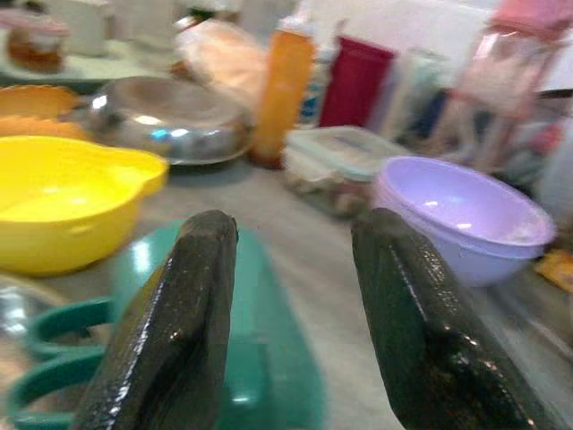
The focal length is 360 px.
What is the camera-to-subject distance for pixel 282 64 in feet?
1.311

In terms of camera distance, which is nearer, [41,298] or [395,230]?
[395,230]

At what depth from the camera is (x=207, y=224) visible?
0.081m

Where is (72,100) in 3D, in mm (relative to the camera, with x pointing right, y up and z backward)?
(-253, 132, -425)

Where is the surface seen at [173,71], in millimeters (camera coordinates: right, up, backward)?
(-160, 200, -512)

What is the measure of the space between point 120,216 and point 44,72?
40.2 cm

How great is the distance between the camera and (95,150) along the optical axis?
0.266 meters

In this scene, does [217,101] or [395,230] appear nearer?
[395,230]

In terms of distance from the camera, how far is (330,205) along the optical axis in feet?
1.270

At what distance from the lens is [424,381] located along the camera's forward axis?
0.061m

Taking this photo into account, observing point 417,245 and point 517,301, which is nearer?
point 417,245

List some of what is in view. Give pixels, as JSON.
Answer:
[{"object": "mug", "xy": [242, 376]}]

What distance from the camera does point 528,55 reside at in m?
0.342

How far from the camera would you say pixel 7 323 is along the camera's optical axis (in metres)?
0.175

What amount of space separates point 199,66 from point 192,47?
3.0 centimetres

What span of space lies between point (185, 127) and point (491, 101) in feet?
1.036

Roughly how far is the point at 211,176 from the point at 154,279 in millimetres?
345

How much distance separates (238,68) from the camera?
1.540ft
